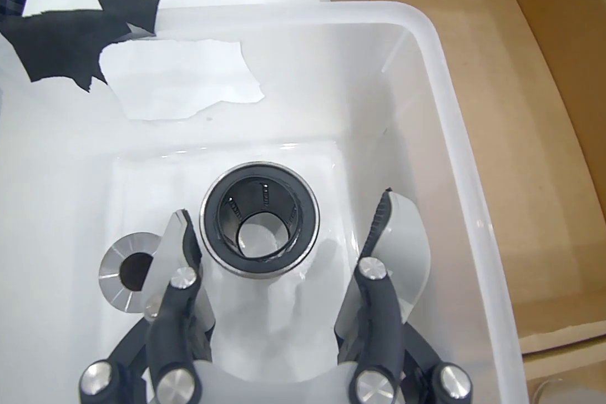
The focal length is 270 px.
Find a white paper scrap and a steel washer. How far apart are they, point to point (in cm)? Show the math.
White paper scrap: pixel (179, 80), depth ~ 13.1 cm
Steel washer: pixel (127, 270), depth ~ 12.6 cm
Difference across the image ~ 9.6 cm
Depth difference = 13.1 - 12.6 = 0.5 cm
Straight-line distance = sqrt(difference across the image**2 + depth difference**2) = sqrt(9.6**2 + 0.5**2) = 9.6 cm
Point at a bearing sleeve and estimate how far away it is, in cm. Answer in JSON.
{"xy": [262, 221], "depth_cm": 18.3}
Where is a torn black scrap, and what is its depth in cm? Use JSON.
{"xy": [70, 44], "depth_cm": 10.6}
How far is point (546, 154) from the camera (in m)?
0.202
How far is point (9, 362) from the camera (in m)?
0.104
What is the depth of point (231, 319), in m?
0.167
